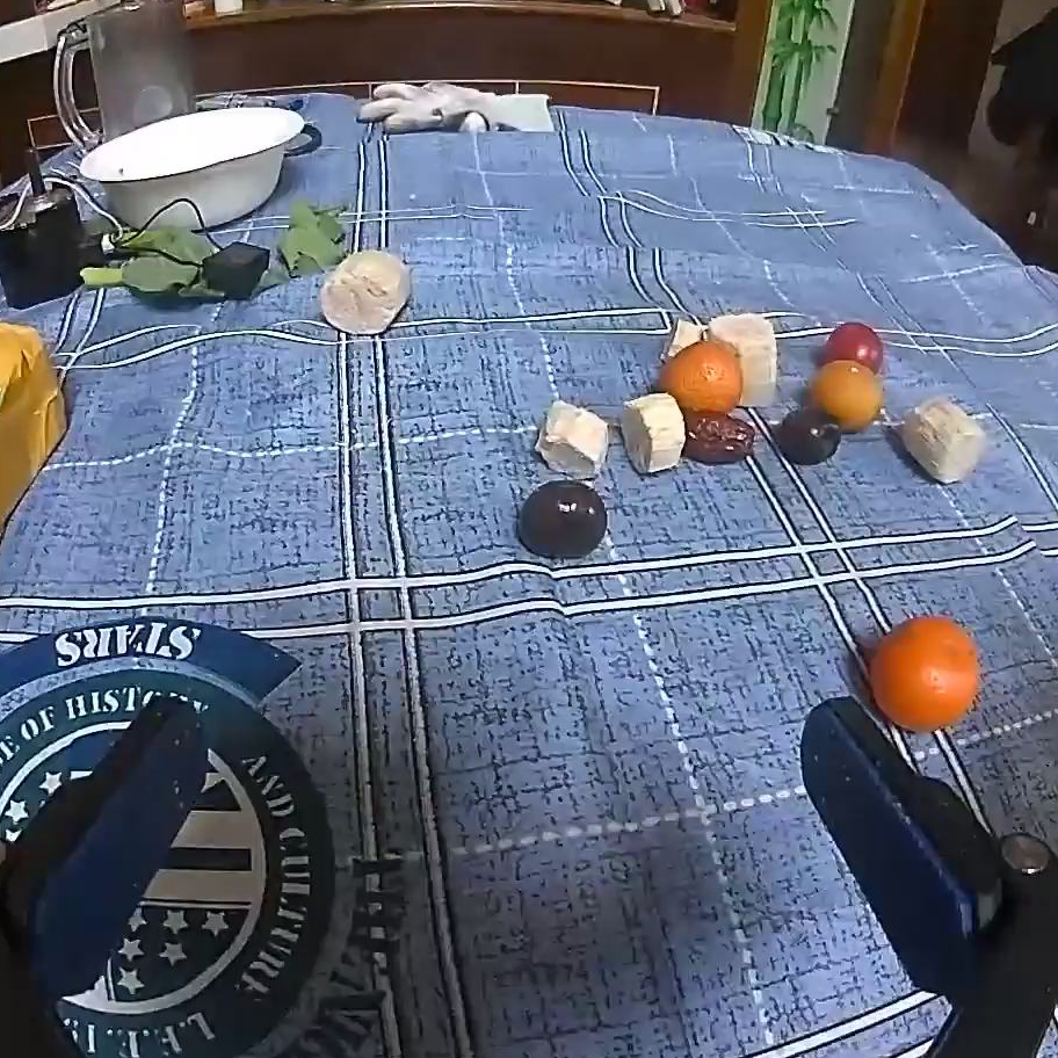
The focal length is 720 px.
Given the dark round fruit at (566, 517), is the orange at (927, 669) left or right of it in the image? right
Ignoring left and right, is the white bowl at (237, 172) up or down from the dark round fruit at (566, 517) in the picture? up
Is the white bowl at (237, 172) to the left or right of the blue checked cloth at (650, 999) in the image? left
